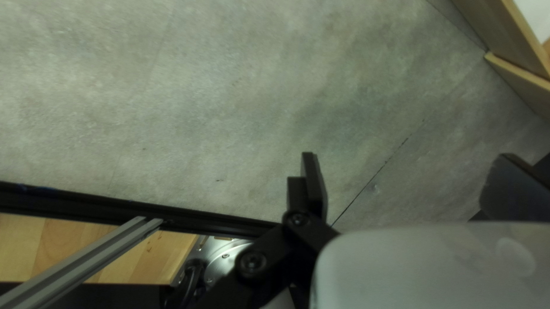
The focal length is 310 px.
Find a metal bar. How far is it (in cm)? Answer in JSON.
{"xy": [41, 291], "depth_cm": 22.7}
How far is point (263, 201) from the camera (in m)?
0.39
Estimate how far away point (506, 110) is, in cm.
40.9
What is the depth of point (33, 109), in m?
0.24
